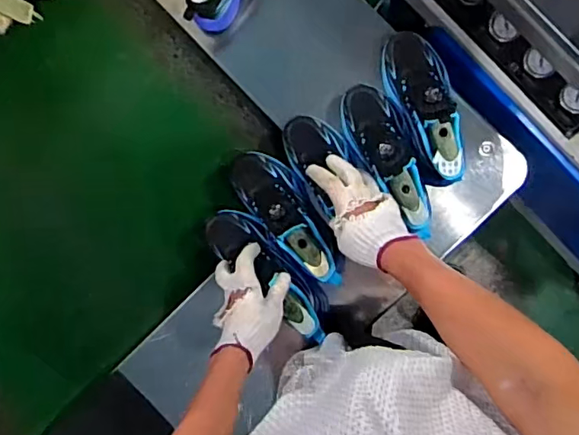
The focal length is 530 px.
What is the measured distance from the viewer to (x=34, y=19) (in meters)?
0.92

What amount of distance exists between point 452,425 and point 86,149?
814mm

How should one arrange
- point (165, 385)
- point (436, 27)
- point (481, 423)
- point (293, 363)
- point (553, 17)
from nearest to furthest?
point (481, 423), point (553, 17), point (293, 363), point (165, 385), point (436, 27)

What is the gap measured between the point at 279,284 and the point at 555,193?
2.200ft

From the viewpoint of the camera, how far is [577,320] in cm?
146.4

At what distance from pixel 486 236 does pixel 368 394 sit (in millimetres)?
1130

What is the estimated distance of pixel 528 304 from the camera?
1467mm

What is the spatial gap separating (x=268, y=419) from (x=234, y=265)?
23.4cm

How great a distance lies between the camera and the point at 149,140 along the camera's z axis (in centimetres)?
96.1

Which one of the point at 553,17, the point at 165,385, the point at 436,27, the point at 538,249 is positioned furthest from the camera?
the point at 538,249

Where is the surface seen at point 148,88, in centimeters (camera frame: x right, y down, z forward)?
(-25.1, -23.1, 94.1)

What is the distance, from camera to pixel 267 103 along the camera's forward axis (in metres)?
0.97

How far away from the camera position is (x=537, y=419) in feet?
1.35

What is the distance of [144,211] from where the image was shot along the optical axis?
3.194 ft

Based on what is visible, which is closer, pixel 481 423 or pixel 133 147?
pixel 481 423

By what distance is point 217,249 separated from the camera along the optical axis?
81.5 centimetres

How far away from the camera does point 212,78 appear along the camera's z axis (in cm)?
90.1

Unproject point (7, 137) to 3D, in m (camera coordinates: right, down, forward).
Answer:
(-0.533, -0.151, 0.998)

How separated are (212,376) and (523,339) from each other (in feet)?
1.12

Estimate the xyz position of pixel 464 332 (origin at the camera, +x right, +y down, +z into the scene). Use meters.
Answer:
(0.174, 0.114, 0.525)

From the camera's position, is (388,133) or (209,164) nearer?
(388,133)

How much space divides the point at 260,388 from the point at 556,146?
639 mm
